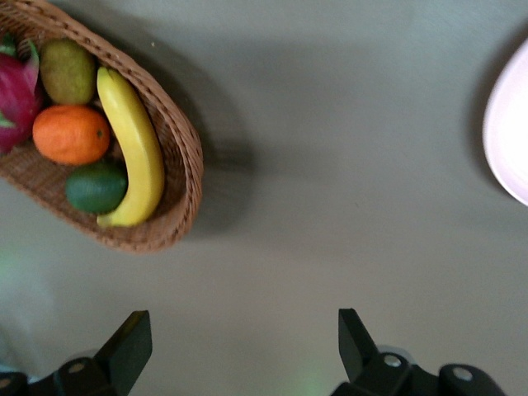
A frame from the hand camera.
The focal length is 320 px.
1. Would the dragon fruit located at x=21, y=92 have to move rightward in the picture to reach its centre?
yes
2. If the dragon fruit located at x=21, y=92 were exchanged with the banana located at x=125, y=111, would the dragon fruit located at x=21, y=92 have to travel leftward in the camera's view?
no
